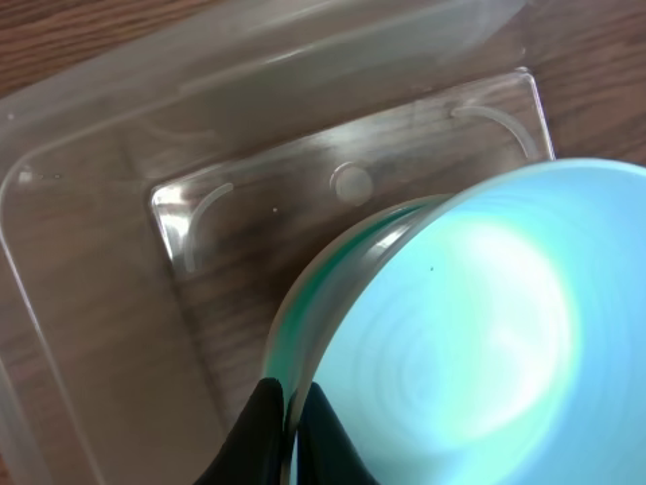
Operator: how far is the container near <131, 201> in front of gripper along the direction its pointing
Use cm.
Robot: Approx. 9 cm
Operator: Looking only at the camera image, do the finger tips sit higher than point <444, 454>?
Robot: Yes
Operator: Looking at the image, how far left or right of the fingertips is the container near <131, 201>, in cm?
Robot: Left by 6 cm
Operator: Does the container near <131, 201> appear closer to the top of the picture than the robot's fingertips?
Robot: Yes
